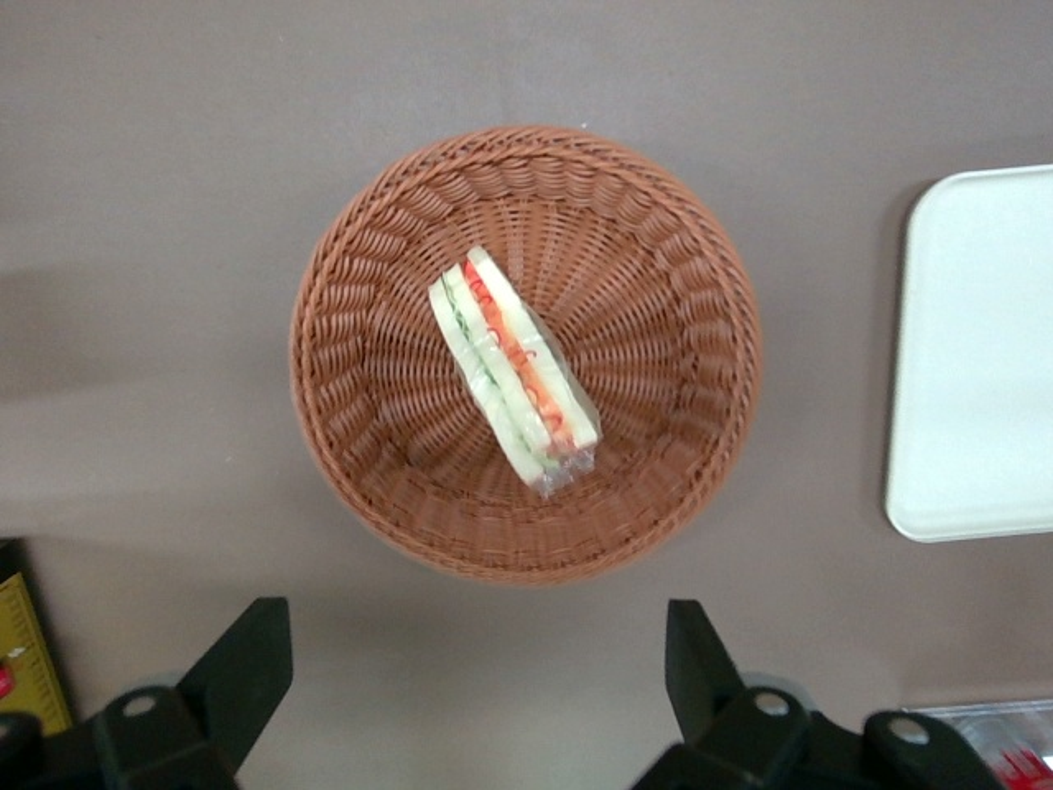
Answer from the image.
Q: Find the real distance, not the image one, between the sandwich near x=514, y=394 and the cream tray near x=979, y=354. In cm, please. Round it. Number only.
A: 35
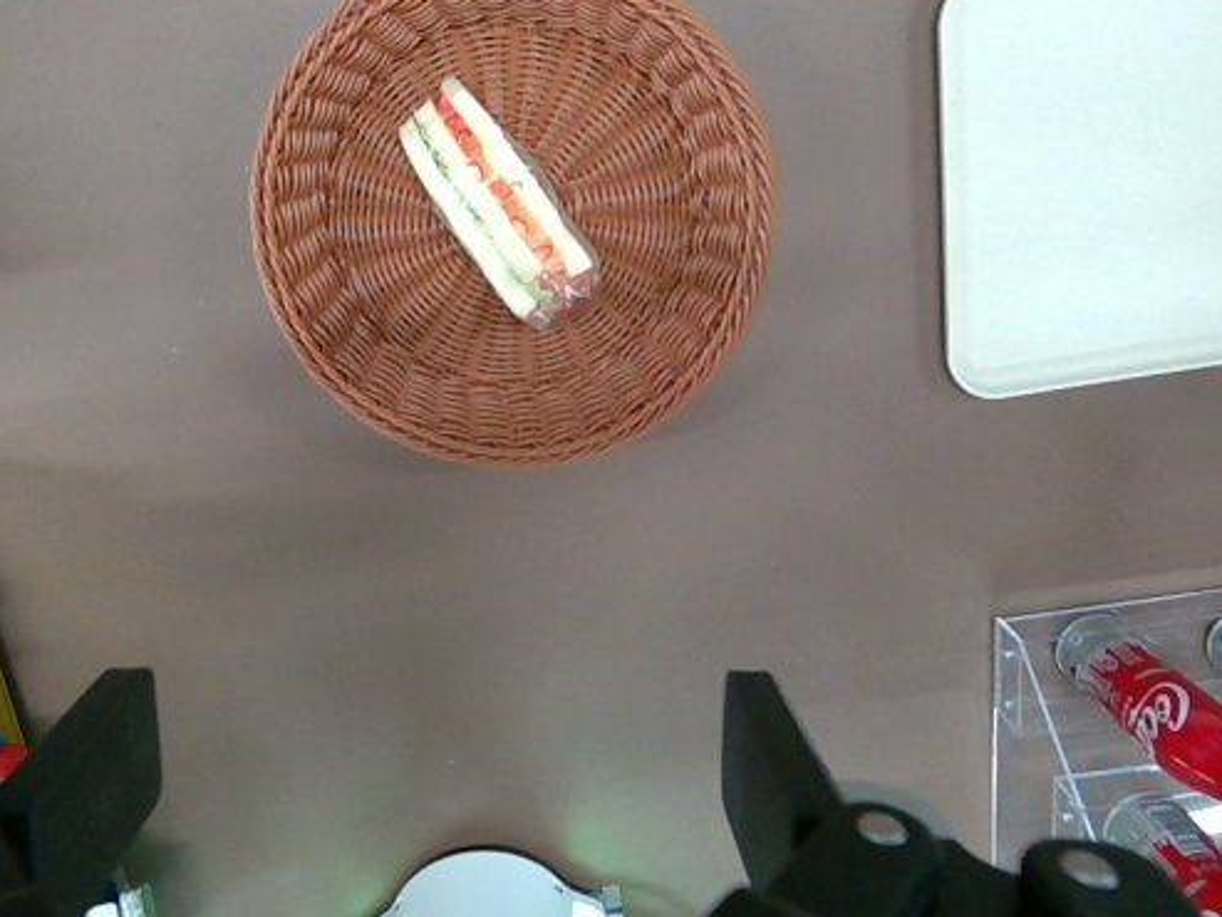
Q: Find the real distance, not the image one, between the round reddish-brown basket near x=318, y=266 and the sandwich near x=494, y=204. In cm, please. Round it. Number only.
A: 13
